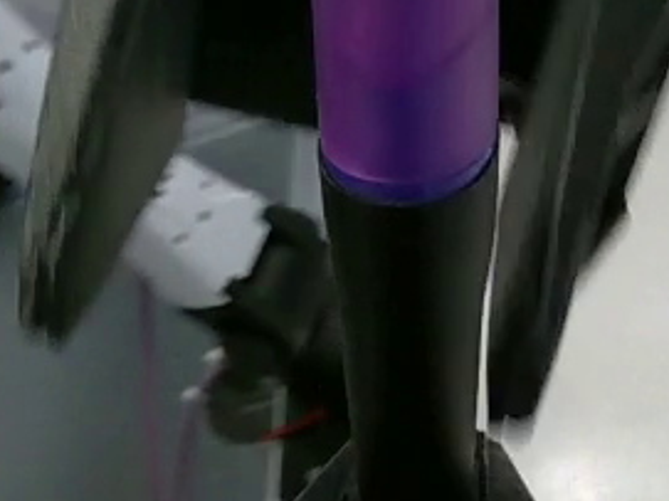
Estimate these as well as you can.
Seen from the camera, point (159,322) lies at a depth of 0.783 meters.
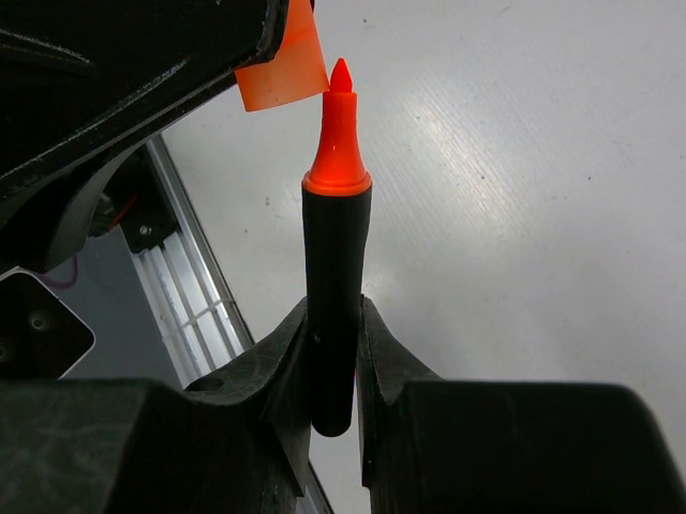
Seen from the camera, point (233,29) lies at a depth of 0.069 meters.
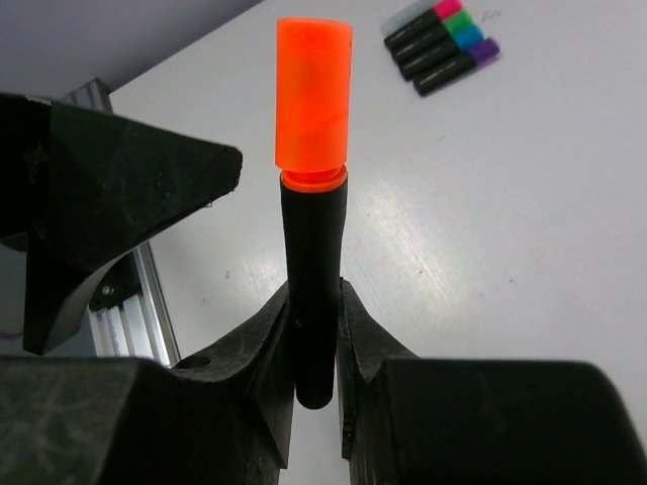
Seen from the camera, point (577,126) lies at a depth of 0.425 meters.
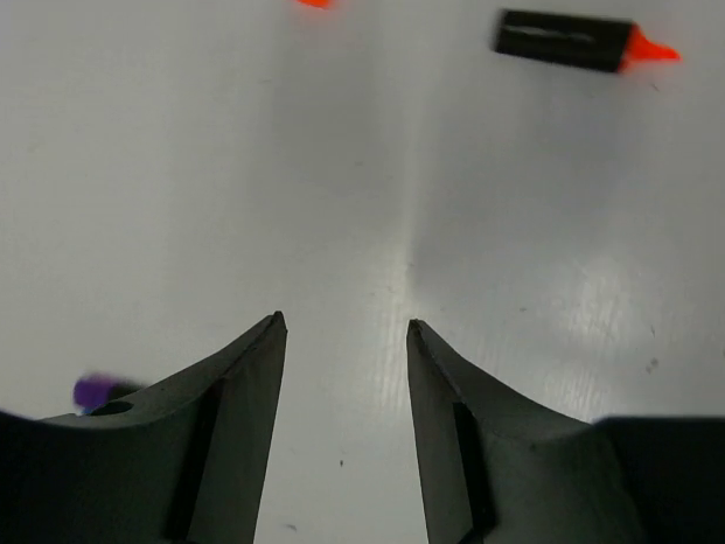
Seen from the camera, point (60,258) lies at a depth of 0.374 meters.
